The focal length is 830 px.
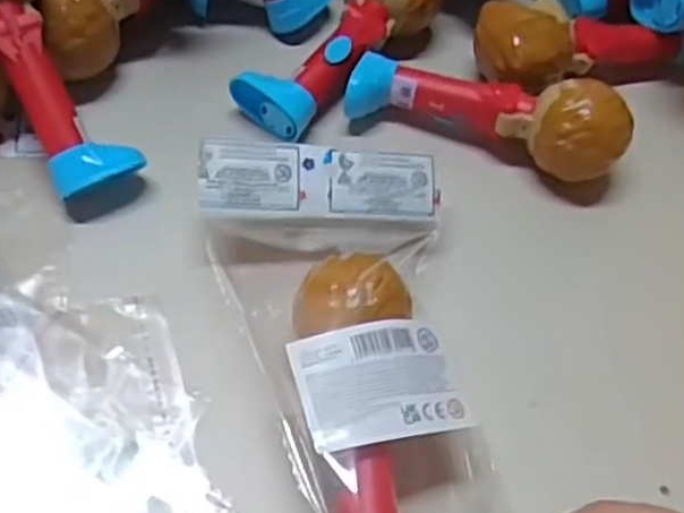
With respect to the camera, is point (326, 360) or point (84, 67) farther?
point (84, 67)

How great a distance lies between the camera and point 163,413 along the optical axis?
0.301 m

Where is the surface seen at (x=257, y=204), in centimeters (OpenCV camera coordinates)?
(-3.3, -2.0, 32.4)

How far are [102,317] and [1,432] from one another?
0.184 feet

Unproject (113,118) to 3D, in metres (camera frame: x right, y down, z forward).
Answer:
(-0.104, -0.063, 0.377)

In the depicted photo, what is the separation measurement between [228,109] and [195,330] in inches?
4.62

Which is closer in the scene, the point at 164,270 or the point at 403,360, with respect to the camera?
the point at 403,360

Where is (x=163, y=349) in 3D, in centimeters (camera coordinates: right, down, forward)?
(-6.8, 3.5, 31.4)

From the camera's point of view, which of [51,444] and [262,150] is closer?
[51,444]

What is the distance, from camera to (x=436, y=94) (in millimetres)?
381

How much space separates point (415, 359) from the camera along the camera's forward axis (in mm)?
283

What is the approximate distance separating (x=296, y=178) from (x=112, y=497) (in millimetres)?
136

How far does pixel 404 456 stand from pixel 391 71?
176 millimetres

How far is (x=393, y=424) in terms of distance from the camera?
268 millimetres

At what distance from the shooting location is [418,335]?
0.952 feet

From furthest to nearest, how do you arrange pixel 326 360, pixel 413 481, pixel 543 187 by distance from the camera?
pixel 543 187 → pixel 413 481 → pixel 326 360

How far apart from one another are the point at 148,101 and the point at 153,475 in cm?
18.0

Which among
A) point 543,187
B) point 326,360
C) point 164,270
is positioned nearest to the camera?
point 326,360

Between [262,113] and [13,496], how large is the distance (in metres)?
0.191

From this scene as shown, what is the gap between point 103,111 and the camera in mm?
379

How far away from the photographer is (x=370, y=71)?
0.381 m

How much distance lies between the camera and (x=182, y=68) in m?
0.399

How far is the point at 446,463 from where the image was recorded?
30.5cm
